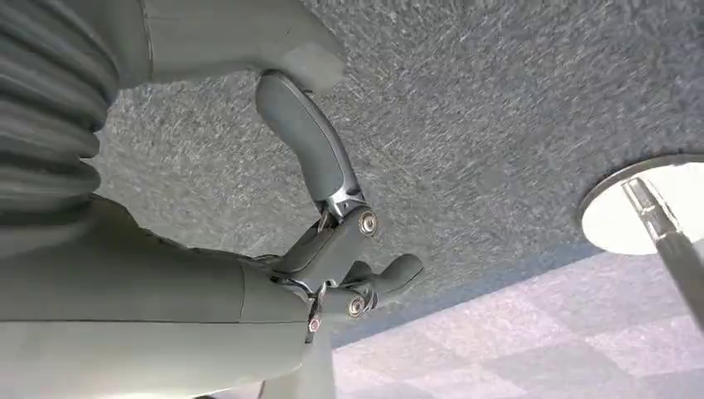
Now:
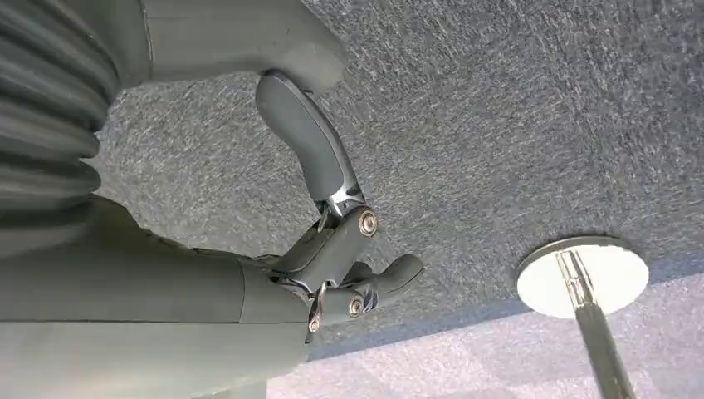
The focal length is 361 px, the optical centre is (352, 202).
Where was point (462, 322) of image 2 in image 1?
[525, 275]
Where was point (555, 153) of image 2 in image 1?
[611, 66]
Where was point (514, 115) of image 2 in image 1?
[556, 31]
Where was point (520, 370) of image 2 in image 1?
[595, 318]
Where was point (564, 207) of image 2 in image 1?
[627, 128]
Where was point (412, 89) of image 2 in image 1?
[436, 24]
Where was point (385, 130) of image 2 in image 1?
[414, 76]
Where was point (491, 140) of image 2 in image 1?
[532, 65]
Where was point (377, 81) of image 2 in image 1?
[397, 23]
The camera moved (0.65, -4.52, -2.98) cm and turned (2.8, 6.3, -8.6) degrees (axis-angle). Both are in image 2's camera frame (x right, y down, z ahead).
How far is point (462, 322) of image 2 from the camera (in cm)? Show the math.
In image 1: (525, 275)
Lens distortion: small
With the camera's turn undone = (525, 275) rotated by (-2.8, -6.3, 8.6) degrees = (467, 311)
Parallax in y = 311 - 322 = -11 px
Pixels from centre = 311 - 202 = 109 px
Depth = (focal length * move down - pixels from centre * move ahead) / parallax = (361 * (-4.52) - 109 * (-2.98)) / (-11) = (-1631.72 - (-324.82)) / (-11) = -1306.9 / (-11) = 118.8 cm
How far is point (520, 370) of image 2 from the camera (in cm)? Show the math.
In image 1: (595, 318)
Lens distortion: small
With the camera's turn undone = (595, 318) rotated by (-2.8, -6.3, 8.6) degrees = (525, 361)
Parallax in y = 361 - 370 = -9 px, too small to triangulate
Depth: about 131.9 cm
